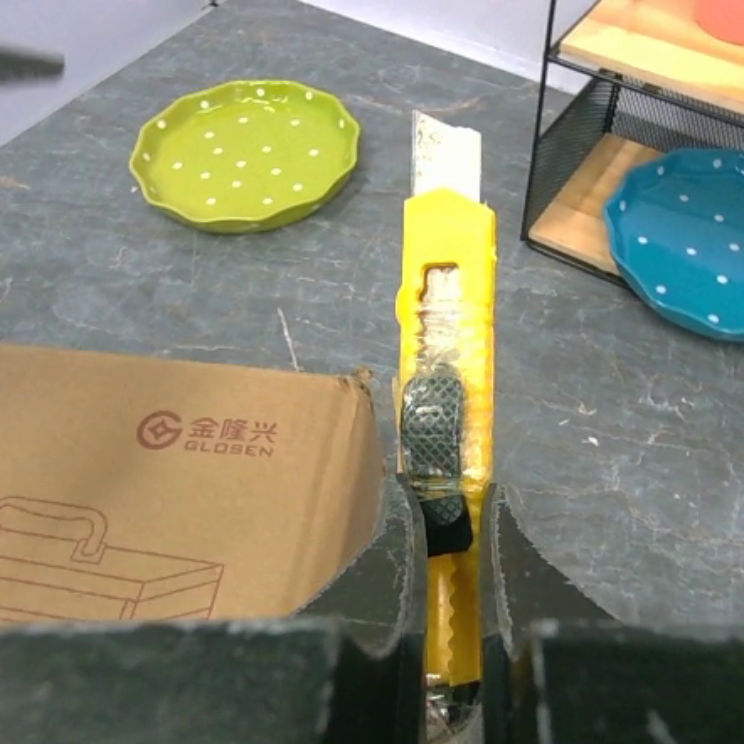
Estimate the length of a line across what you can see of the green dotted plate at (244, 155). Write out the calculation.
Real size ≈ 19.2 cm
Edges: (132, 157), (356, 157)
Apparent size = 356 - 132 = 224 px
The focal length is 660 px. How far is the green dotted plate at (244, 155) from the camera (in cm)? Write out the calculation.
Depth = focal length × real size / apparent size = 660 × 19.2 / 224 = 56.6 cm
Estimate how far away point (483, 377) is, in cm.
15.1
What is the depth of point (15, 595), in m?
0.197
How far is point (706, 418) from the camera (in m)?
0.455
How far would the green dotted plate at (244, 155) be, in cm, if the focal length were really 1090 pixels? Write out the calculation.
Depth = focal length × real size / apparent size = 1090 × 19.2 / 224 = 93.4 cm
